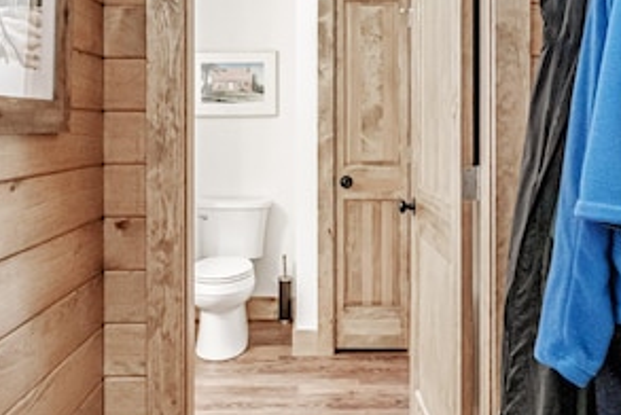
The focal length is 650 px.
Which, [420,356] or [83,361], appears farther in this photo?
[420,356]

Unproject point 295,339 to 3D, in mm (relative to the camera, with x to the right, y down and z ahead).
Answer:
(-78, 699, 3577)

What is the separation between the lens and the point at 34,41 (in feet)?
3.76

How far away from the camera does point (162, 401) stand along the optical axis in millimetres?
1581

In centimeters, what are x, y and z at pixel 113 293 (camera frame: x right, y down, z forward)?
(-47, 20, 159)

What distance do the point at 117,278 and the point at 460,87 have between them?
98 cm

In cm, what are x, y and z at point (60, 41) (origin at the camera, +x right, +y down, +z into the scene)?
(-48, -32, 124)

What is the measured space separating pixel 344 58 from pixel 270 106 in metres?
0.64

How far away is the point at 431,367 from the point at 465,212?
67 centimetres

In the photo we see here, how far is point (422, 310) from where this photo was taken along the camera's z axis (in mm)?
2291

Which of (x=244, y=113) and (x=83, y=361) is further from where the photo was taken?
(x=244, y=113)

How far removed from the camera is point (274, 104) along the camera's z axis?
12.9ft

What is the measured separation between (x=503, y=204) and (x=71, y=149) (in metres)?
0.98

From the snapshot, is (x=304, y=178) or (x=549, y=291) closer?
(x=549, y=291)

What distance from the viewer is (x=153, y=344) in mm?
1564

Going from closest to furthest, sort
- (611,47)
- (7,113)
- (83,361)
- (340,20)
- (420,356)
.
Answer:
(611,47)
(7,113)
(83,361)
(420,356)
(340,20)

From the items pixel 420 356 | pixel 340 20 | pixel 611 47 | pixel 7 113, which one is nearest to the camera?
pixel 611 47

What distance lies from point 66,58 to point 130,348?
71 cm

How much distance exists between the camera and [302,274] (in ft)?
11.8

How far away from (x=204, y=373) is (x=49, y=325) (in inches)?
83.4

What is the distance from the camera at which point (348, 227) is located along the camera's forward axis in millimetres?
3583

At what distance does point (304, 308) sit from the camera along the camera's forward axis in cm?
359

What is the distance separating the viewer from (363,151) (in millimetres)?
3571
